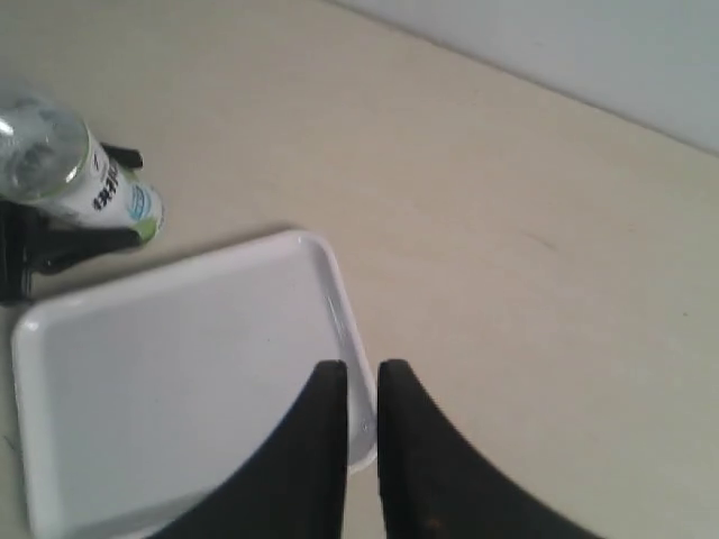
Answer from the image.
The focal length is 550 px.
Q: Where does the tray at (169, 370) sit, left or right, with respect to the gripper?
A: left
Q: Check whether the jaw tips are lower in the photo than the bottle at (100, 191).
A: yes
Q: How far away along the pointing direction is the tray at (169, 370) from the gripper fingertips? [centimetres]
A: 27.3 cm
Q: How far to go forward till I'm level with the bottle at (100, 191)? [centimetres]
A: 25.2 cm
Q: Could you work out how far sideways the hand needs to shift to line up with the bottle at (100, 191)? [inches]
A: left by 6.5 in
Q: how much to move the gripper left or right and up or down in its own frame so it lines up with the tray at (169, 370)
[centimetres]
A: left by 14.5 cm; down by 16.6 cm
